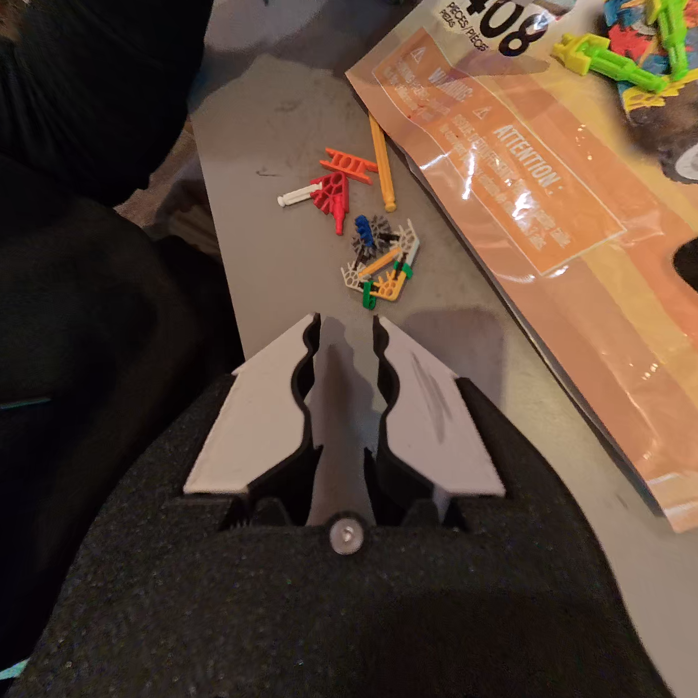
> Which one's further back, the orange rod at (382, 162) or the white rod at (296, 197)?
My answer is the white rod.
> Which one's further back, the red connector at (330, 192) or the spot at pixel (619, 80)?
My answer is the red connector at (330, 192).
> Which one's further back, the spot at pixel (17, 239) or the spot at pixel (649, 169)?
My answer is the spot at pixel (17, 239).
